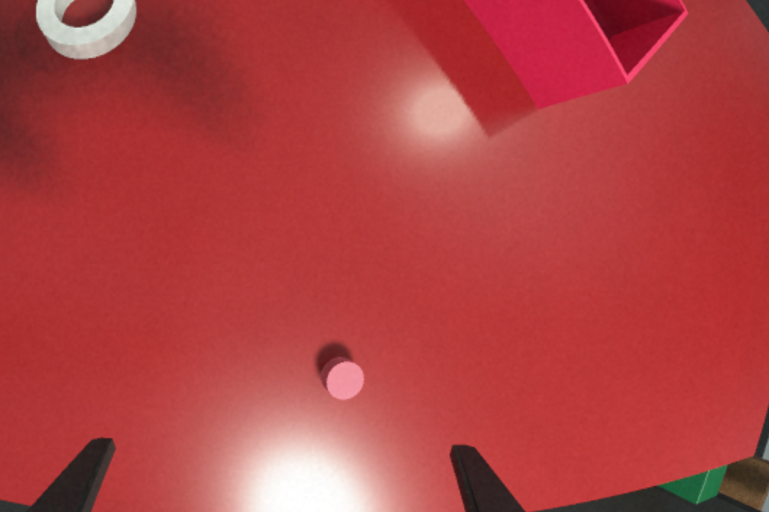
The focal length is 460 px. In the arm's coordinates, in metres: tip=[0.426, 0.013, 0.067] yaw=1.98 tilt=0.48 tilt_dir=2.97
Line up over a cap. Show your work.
Cap: at (341, 377)
Where the gripper would land: (229, 351)
Gap right in the picture ≈ 0.059 m
Gap up in the picture ≈ -0.016 m
Picture right, in the arm's axes = (cos(yaw), sin(yaw)) = (cos(1.98), sin(1.98)) = (-0.398, 0.917)
Picture up, in the arm's axes = (-sin(yaw), cos(yaw)) = (-0.917, -0.398)
Move = gap right × picture right + gap up × picture up = 0.059 × (-0.398, 0.917) + (-0.016) × (-0.917, -0.398) = (-0.009, 0.060) m
New position = tip + move = (0.426, 0.013) + (-0.009, 0.060) = (0.417, 0.073) m
Distance to move = √((-0.009)² + 0.060²) = 0.061 m
Lined up already (within 0.02 m)? 0.061 ≥ 0.02, so no
